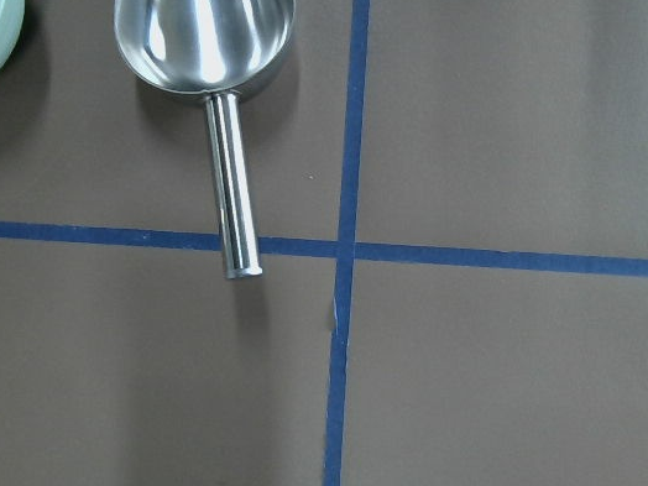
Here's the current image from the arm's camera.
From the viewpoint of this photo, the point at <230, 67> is 31.1 centimetres away.
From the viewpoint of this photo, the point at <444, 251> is 33.1 centimetres away.
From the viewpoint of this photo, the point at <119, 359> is 33.3 centimetres away.
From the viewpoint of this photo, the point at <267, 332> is 33.2 centimetres away.
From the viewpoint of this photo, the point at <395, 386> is 33.0 centimetres away.
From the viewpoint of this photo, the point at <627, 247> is 32.9 centimetres away.
